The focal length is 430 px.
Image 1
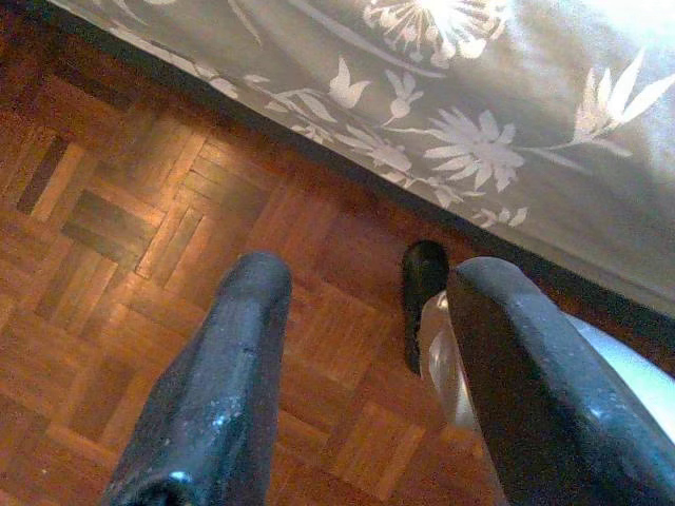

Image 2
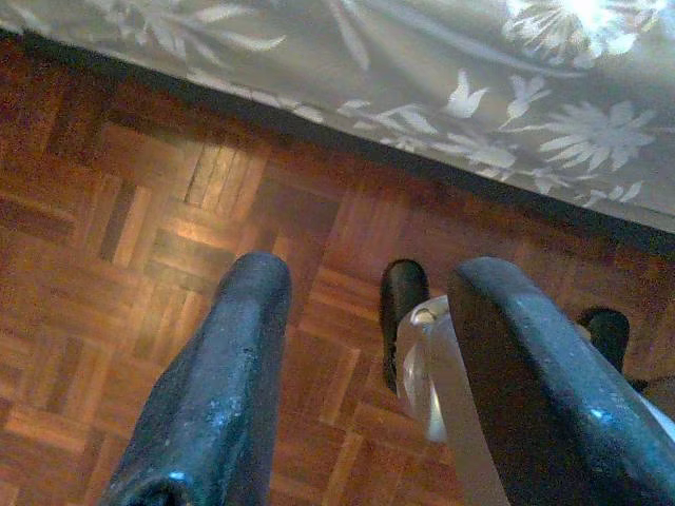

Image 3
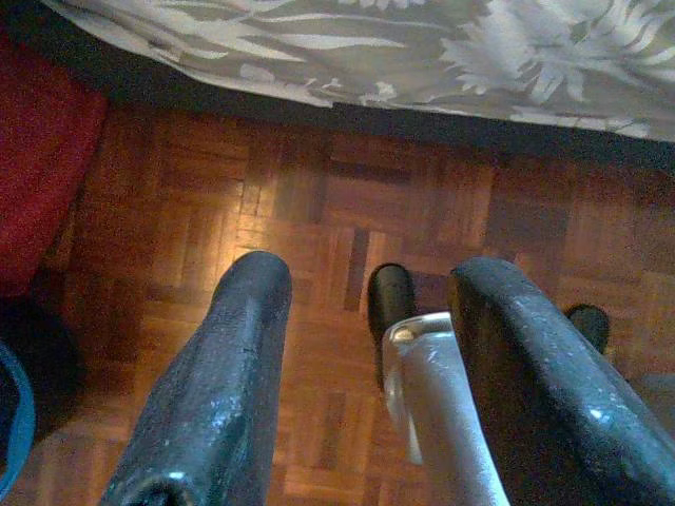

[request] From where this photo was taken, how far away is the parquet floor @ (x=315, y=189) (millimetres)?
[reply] 658 millimetres.
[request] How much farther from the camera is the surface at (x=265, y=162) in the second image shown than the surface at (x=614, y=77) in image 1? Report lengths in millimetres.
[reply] 432 millimetres.
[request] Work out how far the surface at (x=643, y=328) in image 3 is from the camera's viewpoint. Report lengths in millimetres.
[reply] 653 millimetres.
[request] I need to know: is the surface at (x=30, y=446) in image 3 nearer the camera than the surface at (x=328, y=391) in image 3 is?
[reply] Yes.
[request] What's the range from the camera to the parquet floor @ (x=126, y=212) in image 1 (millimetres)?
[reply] 682 millimetres.
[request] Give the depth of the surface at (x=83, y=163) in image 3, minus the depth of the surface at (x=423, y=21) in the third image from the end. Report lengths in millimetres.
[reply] 362 millimetres.
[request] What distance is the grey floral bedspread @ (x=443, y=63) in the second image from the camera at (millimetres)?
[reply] 301 millimetres.
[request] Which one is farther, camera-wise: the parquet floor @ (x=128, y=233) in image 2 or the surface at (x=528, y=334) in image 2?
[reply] The parquet floor @ (x=128, y=233) in image 2.
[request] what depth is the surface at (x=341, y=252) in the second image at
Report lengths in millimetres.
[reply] 671 millimetres.
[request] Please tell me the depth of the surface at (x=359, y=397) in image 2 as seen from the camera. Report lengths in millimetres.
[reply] 680 millimetres.
